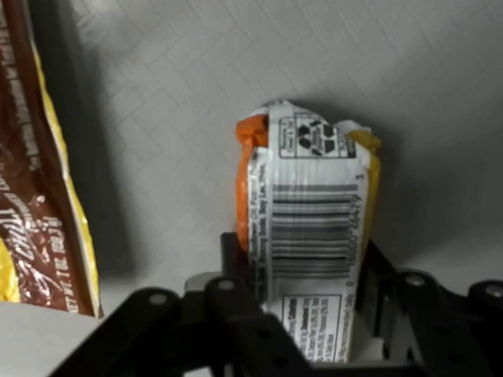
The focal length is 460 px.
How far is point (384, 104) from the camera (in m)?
0.149
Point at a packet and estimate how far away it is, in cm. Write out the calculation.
Pixel: (308, 174)
Endpoints: (237, 229), (368, 233)
Size in the image = sqrt((368 - 237)^2 + (233 - 229)^2) = 131 px
Physical size ≈ 4.1 cm
Distance from the camera = focal length * physical size / size in the image = 460 * 4.1 / 131 = 14.4 cm
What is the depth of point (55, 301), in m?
0.180
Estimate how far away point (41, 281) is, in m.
0.177
